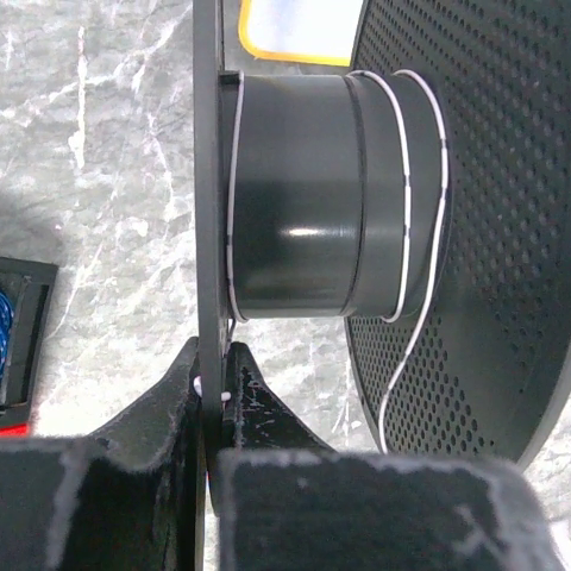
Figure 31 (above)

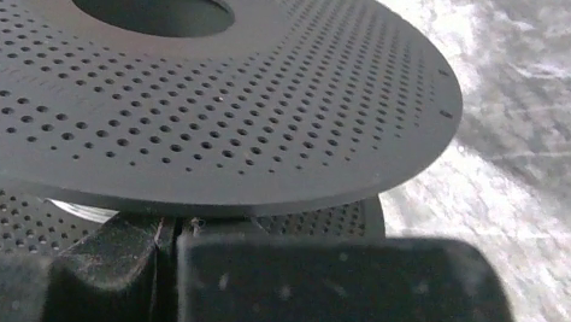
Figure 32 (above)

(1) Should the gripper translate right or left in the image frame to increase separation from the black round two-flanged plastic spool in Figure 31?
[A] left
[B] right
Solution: A
